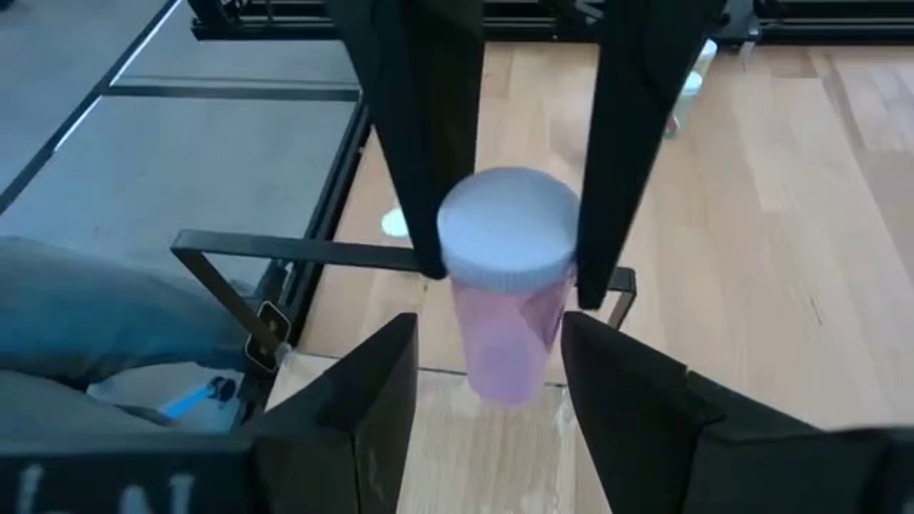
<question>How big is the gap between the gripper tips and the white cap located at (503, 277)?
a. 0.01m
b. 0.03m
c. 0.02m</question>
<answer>b. 0.03m</answer>
